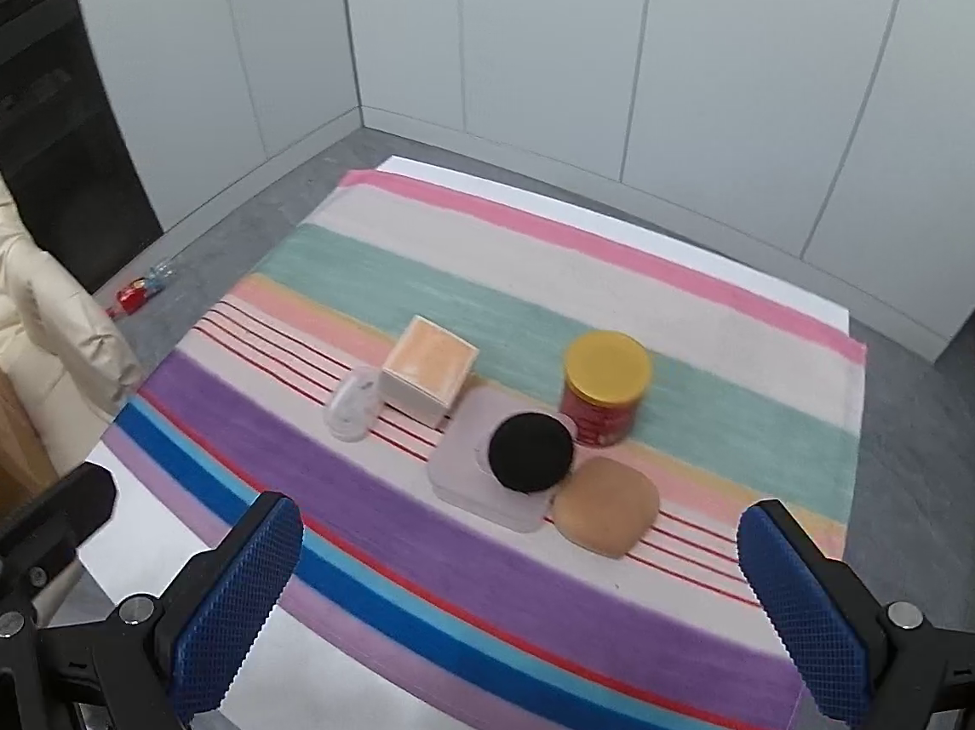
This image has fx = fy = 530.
Operator: Where, left or right, would the striped cloth located at (x=649, y=675) be in a top-bottom flipped copy of the picture?
Robot: right
Operator: If a gradient fades the image to black at its top edge, which of the tan rounded sponge or the yellow lid would be dimmed more?
Robot: the yellow lid
